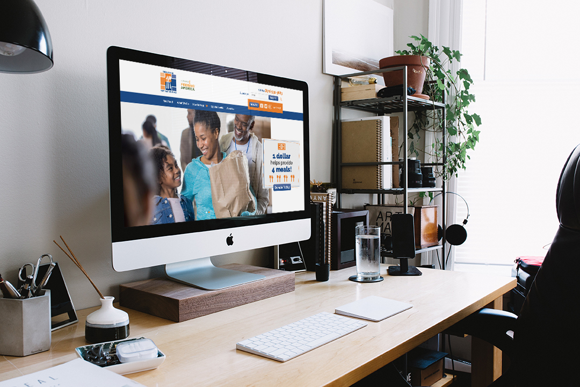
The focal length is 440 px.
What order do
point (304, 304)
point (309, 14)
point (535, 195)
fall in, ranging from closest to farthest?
point (304, 304) < point (309, 14) < point (535, 195)

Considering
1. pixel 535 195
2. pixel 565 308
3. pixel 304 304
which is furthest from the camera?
pixel 535 195

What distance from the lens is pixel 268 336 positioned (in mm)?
923

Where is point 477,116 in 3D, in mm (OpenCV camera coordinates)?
(980, -402, 2309)

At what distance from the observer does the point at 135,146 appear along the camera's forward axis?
1.03 meters

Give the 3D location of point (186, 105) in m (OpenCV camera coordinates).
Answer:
(-0.27, -0.23, 1.14)

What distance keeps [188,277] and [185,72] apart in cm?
55

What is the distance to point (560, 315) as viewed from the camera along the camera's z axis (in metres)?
1.01

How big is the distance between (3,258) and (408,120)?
2057 millimetres

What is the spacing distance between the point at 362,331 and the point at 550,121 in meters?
1.90

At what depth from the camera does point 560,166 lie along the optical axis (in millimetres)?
2266

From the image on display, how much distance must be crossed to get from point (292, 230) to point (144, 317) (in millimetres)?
545

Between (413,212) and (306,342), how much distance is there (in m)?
1.41

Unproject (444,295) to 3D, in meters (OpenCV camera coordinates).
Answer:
(0.45, 0.30, 1.30)

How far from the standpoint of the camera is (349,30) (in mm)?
2170

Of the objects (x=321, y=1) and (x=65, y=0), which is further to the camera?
(x=321, y=1)

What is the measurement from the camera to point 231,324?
3.41ft

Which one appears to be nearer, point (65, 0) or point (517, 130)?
point (65, 0)

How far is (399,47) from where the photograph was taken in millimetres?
2578

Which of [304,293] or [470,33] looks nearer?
[304,293]

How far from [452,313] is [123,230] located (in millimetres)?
827

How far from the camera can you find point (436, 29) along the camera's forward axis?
2479mm

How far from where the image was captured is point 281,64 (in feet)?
5.88
